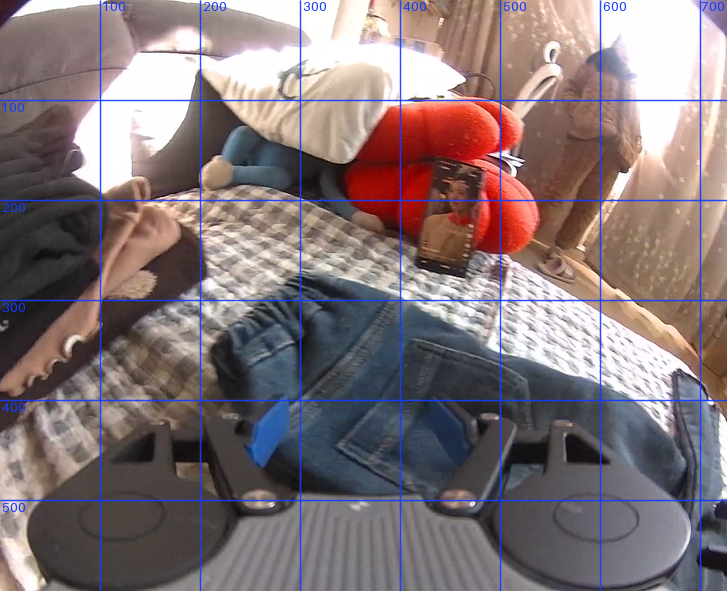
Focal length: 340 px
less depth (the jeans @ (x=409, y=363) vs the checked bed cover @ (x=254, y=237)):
jeans
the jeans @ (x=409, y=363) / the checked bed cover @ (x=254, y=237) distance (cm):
30
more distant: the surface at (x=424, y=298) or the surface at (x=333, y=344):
surface at (x=424, y=298)
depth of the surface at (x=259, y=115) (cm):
47
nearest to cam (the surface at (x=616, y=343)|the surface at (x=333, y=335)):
surface at (x=333, y=335)
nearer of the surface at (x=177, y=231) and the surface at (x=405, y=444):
surface at (x=405, y=444)
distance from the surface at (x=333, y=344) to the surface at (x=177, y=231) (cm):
20
